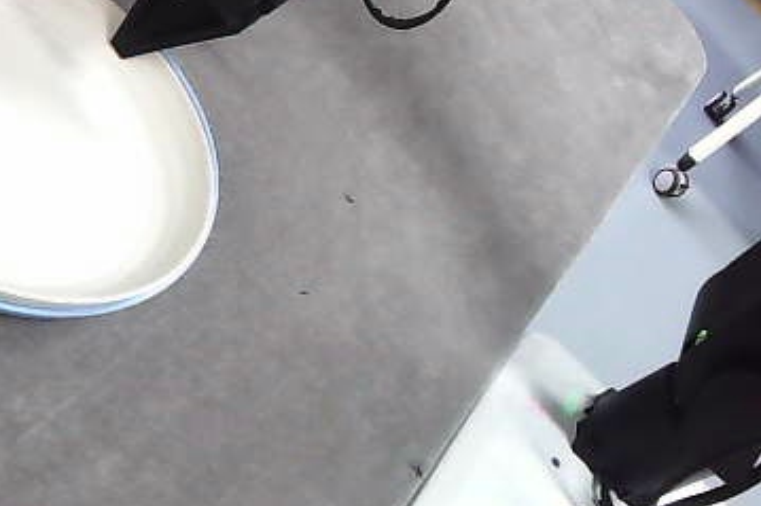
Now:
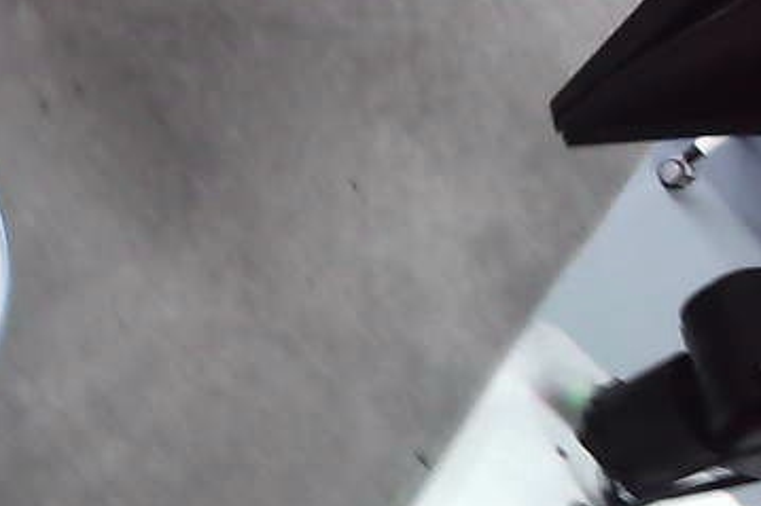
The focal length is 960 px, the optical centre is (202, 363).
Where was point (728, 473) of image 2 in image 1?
[720, 480]
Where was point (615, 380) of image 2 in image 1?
[608, 389]
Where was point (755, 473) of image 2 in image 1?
[748, 482]
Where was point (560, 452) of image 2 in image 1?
[554, 460]
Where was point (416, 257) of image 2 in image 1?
[410, 269]
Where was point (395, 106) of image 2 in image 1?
[388, 120]
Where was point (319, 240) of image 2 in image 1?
[313, 253]
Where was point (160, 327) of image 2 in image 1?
[155, 340]
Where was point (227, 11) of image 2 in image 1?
hidden
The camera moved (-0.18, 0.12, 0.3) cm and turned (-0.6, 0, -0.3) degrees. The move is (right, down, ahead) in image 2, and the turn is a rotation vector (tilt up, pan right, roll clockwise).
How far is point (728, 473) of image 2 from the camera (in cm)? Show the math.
Same point in image 1: (720, 480)
Lens distortion: small
Without the rotation = (720, 480) rotated by (0.6, 0, 0.3) degrees = (719, 473)
Shift in x = 719 - 728 = -9 px, too small to triangulate
Depth ≈ 49.3 cm
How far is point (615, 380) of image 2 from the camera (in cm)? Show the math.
Same point in image 1: (608, 389)
Lens distortion: small
Without the rotation = (608, 389) rotated by (0.6, 0, 0.3) degrees = (608, 381)
Shift in x = 608 - 615 = -7 px, too small to triangulate
Depth ≈ 57.8 cm
